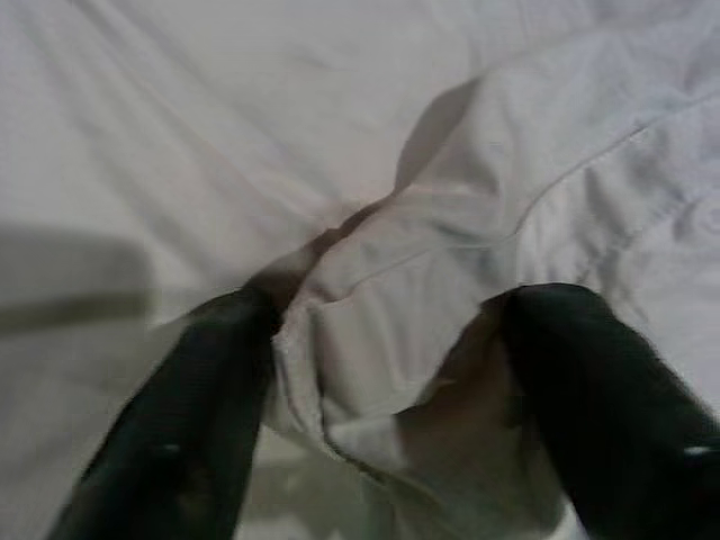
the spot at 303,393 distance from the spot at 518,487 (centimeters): 5
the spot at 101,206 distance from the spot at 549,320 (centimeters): 9
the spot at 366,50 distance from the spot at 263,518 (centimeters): 10
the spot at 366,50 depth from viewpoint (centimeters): 10
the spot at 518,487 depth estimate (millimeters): 89
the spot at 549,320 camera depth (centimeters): 8
